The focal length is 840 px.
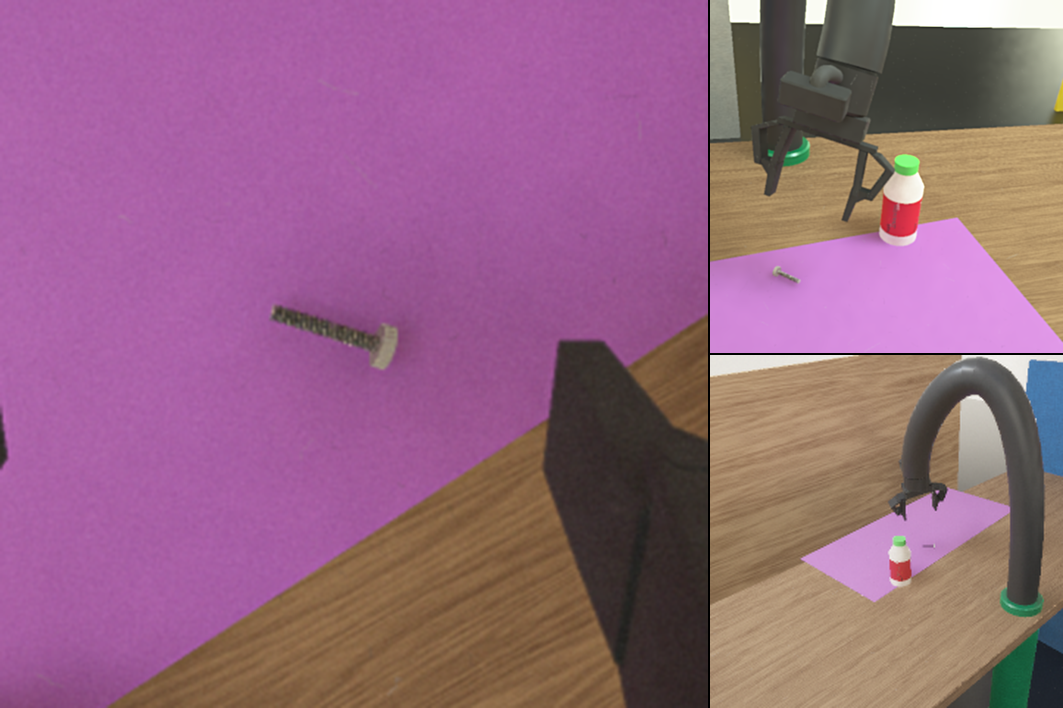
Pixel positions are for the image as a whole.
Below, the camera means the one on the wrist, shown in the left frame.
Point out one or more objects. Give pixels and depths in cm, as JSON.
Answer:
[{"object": "bolt", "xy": [342, 335], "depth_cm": 22.4}]

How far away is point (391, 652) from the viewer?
0.25 metres

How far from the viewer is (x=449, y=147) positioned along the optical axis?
0.23 meters

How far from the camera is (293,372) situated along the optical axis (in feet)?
0.76

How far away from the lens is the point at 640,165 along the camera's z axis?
0.24 m

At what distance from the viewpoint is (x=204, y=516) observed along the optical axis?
0.757 feet
